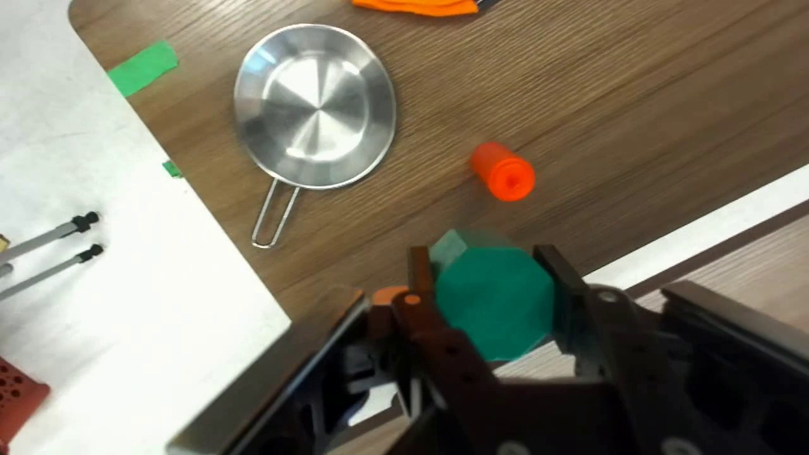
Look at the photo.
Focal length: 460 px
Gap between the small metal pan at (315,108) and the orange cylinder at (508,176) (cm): 7.1 cm
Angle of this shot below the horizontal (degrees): 73°
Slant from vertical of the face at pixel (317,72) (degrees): 85°
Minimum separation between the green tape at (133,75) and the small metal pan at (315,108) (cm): 5.5 cm
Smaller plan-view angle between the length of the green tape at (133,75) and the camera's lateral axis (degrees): 30°
